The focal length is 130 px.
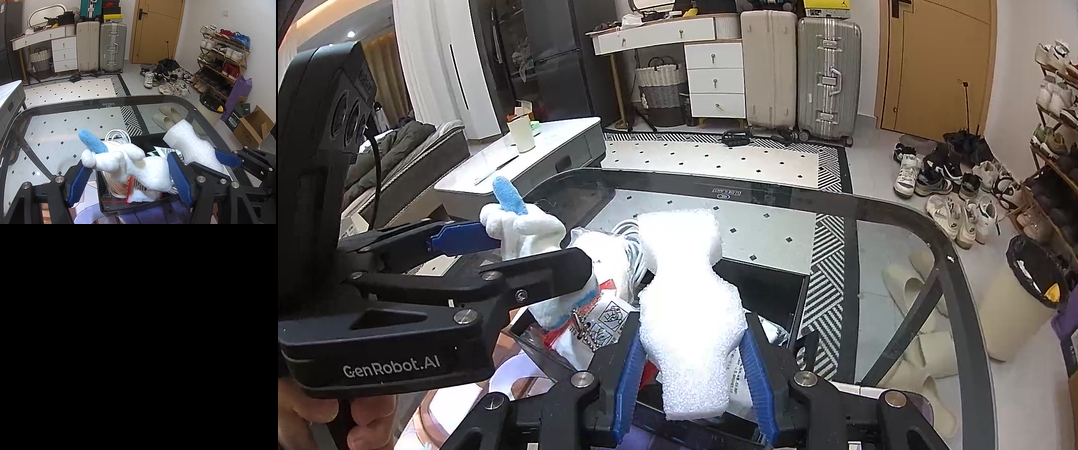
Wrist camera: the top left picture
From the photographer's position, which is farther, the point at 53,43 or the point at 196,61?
the point at 196,61

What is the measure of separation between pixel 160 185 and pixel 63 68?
1.821 m

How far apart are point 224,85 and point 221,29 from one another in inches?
29.27

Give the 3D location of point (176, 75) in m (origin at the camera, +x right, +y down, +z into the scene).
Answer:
(0.554, -0.531, 1.704)

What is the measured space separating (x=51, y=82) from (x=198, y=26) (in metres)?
2.377

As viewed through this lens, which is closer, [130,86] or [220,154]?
[220,154]

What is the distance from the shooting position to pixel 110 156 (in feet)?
0.295

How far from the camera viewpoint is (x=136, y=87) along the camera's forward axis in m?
1.456

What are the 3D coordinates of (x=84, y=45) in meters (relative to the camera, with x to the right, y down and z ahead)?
(-0.663, -0.861, 1.350)

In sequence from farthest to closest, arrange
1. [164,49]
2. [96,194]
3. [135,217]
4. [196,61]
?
[164,49] → [196,61] → [96,194] → [135,217]

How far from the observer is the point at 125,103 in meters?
0.450

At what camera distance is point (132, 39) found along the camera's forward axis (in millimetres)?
1911

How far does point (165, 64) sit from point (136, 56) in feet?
1.780

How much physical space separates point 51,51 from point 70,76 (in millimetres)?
491

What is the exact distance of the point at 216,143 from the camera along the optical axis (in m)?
0.354

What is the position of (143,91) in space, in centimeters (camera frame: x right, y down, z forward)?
(6.2, -23.3, 141.9)

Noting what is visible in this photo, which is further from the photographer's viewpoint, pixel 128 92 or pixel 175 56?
pixel 175 56

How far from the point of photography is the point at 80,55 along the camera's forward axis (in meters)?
1.414

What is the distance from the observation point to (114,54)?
1.535 m

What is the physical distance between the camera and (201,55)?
144.9 centimetres

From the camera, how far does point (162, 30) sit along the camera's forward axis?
1.928m

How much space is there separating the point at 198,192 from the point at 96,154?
0.080 meters

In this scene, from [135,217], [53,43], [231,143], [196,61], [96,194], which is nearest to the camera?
[135,217]
